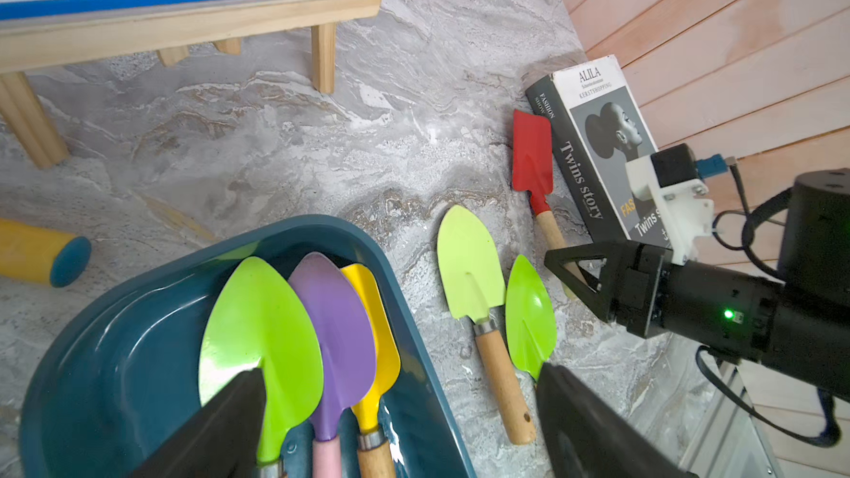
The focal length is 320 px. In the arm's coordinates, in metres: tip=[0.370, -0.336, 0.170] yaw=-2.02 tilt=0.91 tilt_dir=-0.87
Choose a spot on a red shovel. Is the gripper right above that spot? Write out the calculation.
Red shovel: at (532, 161)
Spot straight below the gripper: (307, 347)
Error right in the picture ≈ 0.250 m
Error up in the picture ≈ 0.178 m
Picture right, in the arm's axes = (cos(yaw), sin(yaw)) = (cos(-2.02), sin(-2.02)) = (-0.434, -0.901)
Picture up, in the arm's axes = (-sin(yaw), cos(yaw)) = (0.901, -0.434)
Move = error right × picture right + error up × picture up = 0.250 × (-0.434, -0.901) + 0.178 × (0.901, -0.434) = (0.052, -0.303) m
New position = tip + move = (0.370, -0.336) + (0.052, -0.303) = (0.422, -0.639) m
Distance to move = √(0.052² + (-0.303)²) = 0.307 m
Lined up (within 0.02 m)? 0.307 ≥ 0.02, so no
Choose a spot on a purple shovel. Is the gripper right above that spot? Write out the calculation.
Purple shovel: at (325, 291)
Spot straight below the gripper: (307, 347)
Error right in the picture ≈ 0.008 m
Error up in the picture ≈ 0.031 m
Picture right, in the arm's axes = (cos(yaw), sin(yaw)) = (cos(-2.02), sin(-2.02)) = (-0.434, -0.901)
Picture up, in the arm's axes = (-sin(yaw), cos(yaw)) = (0.901, -0.434)
Move = error right × picture right + error up × picture up = 0.008 × (-0.434, -0.901) + 0.031 × (0.901, -0.434) = (0.024, -0.021) m
New position = tip + move = (0.370, -0.336) + (0.024, -0.021) = (0.394, -0.357) m
Distance to move = √(0.024² + (-0.021)²) = 0.032 m
Lined up (within 0.02 m)? 0.032 ≥ 0.02, so no
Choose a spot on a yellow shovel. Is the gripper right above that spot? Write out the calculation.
Yellow shovel: at (357, 270)
Spot straight below the gripper: (307, 347)
Error right in the picture ≈ 0.027 m
Error up in the picture ≈ 0.043 m
Picture right, in the arm's axes = (cos(yaw), sin(yaw)) = (cos(-2.02), sin(-2.02)) = (-0.434, -0.901)
Picture up, in the arm's axes = (-sin(yaw), cos(yaw)) = (0.901, -0.434)
Move = error right × picture right + error up × picture up = 0.027 × (-0.434, -0.901) + 0.043 × (0.901, -0.434) = (0.027, -0.043) m
New position = tip + move = (0.370, -0.336) + (0.027, -0.043) = (0.397, -0.379) m
Distance to move = √(0.027² + (-0.043)²) = 0.051 m
Lined up (within 0.02 m)? 0.051 ≥ 0.02, so no
